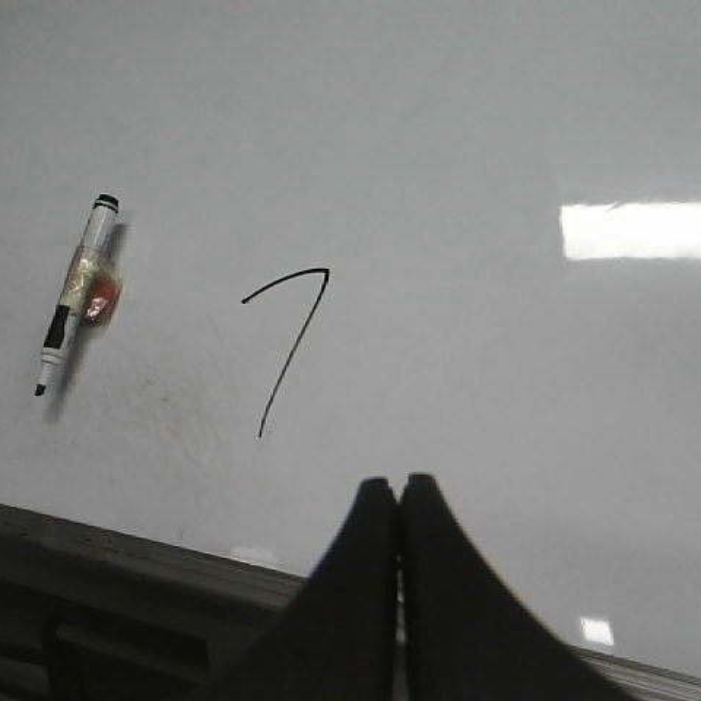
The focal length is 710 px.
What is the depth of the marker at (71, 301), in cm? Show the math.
Real span ≈ 13.5 cm
Edge pixels: (38, 394), (109, 196)
Apparent span = sqrt((109 - 38)^2 + (394 - 196)^2) = 210 px
Distance from the camera = focal length * real span / apparent span = 710 * 13.5 / 210 = 45.6 cm
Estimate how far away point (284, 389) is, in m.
0.40
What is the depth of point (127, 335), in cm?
45.7
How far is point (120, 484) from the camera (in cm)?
42.1
